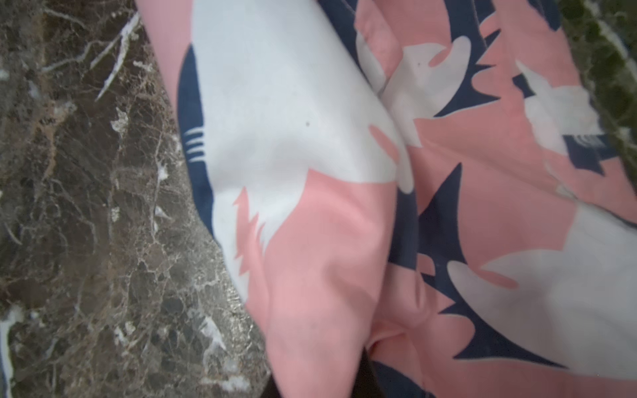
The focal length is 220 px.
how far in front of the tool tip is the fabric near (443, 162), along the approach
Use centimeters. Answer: 6 cm
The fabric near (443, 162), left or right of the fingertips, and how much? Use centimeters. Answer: Right: 7 cm
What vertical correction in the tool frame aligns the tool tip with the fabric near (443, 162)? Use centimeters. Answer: Up: 5 cm
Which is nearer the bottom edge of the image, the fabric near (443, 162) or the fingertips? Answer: The fingertips
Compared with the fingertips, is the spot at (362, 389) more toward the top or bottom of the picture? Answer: Bottom
